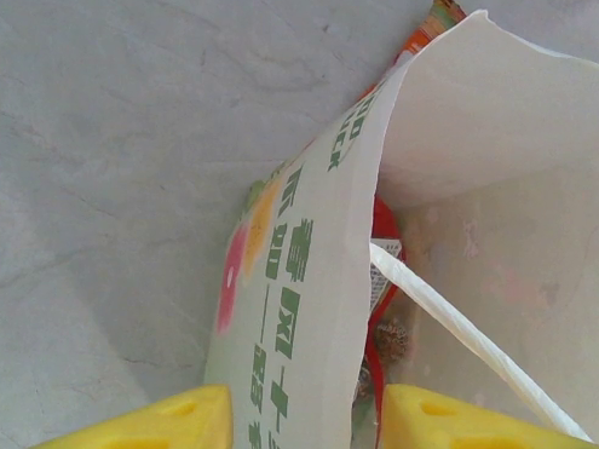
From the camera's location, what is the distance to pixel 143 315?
13.09 inches

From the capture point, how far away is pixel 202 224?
0.35 meters

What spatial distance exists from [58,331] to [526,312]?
283mm

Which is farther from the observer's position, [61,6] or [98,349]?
[61,6]

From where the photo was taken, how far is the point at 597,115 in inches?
6.38

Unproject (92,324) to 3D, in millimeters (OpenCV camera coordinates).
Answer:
(-140, 68, 321)

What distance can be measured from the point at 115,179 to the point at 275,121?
0.13m

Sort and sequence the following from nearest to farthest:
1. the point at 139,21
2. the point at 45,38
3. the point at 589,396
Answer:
1. the point at 589,396
2. the point at 45,38
3. the point at 139,21

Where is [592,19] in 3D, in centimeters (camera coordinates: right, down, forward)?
(33.3, -23.2, 53.3)

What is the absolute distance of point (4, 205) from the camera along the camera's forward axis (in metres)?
0.31

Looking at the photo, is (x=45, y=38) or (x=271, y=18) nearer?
(x=45, y=38)

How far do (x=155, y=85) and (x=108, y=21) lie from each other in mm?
58

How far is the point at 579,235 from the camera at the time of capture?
0.640 ft

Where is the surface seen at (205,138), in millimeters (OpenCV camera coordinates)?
(-72, -66, 365)

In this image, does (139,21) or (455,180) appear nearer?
(455,180)

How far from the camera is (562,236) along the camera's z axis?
0.20 metres

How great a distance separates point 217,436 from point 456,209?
0.21 m

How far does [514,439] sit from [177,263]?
0.990ft

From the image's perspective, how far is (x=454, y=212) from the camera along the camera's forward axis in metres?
0.26

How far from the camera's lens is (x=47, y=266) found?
0.32 m

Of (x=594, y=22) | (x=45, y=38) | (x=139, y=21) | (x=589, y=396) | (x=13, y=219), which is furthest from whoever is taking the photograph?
(x=594, y=22)

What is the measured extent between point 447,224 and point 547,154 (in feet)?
0.27

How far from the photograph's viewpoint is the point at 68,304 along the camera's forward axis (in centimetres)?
31.8
